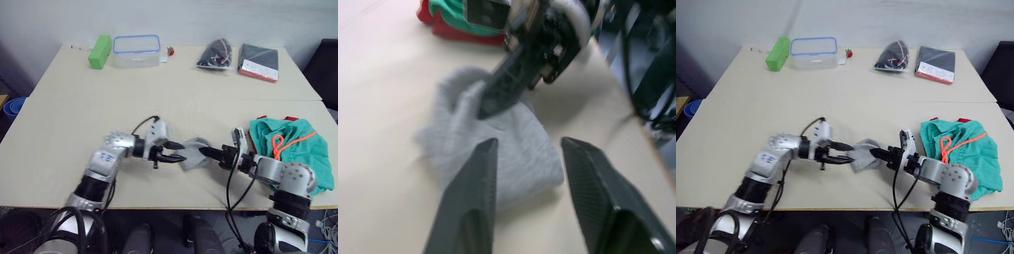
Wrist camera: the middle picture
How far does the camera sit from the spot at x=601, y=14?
around 191 mm
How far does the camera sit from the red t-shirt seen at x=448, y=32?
around 276 mm
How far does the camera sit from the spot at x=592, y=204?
around 63 mm
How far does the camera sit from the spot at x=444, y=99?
around 130 mm
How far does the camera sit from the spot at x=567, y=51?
around 163 mm
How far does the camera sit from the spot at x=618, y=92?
around 230 mm
